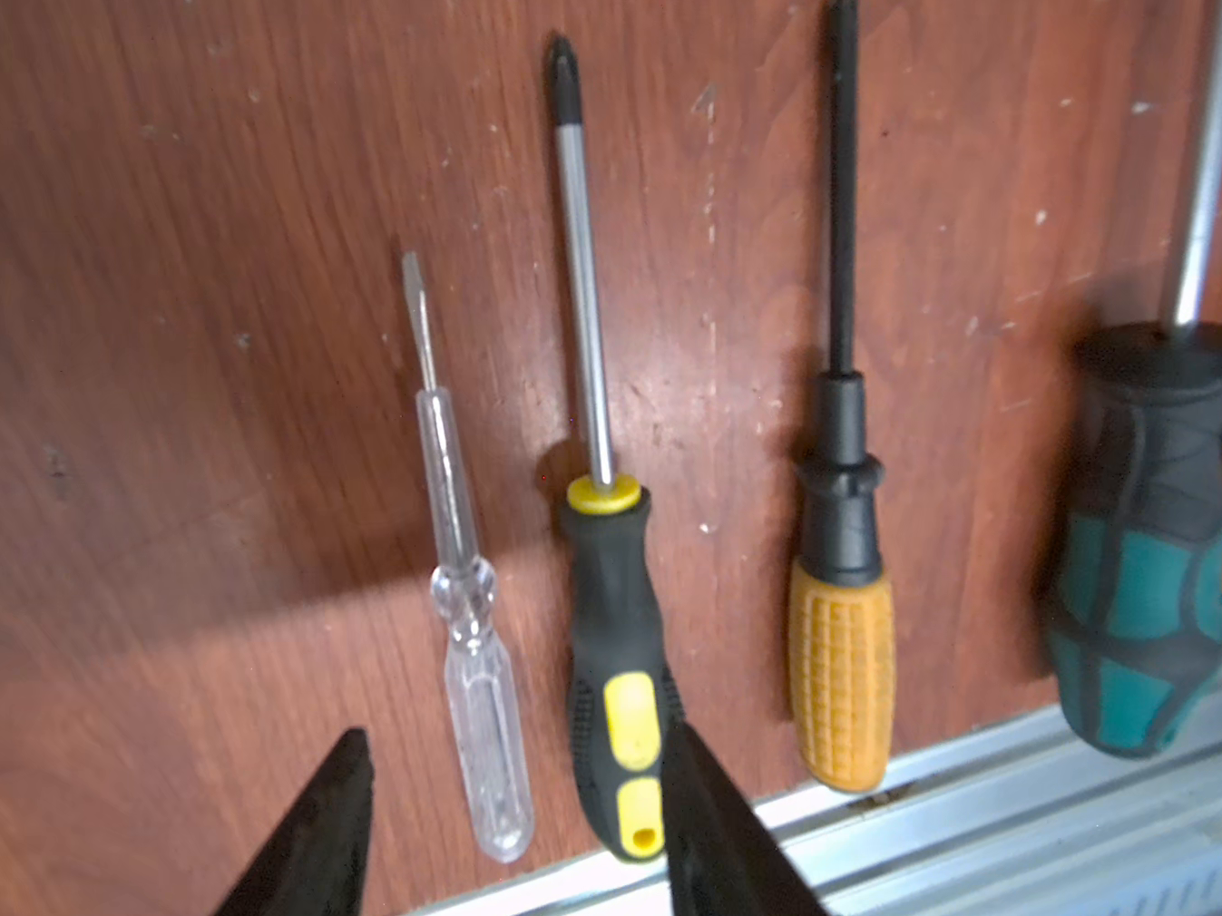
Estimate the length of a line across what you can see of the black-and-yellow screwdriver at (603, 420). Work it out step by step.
True size ≈ 14.8 cm
Edge pixels: (579, 79), (636, 860)
Size in pixels = √((636 − 579)² + (860 − 79)²) = 783 px
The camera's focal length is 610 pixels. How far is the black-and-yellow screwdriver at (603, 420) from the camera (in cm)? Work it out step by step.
Distance = focal length × true size / size in pixels = 610 × 14.8 / 783 = 11.5 cm
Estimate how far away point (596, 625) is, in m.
0.122
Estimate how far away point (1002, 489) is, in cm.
15.3
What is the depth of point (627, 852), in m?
0.133
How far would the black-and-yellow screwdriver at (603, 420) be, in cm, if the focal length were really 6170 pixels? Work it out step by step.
Distance = focal length × true size / size in pixels = 6170 × 14.8 / 783 = 116.6 cm
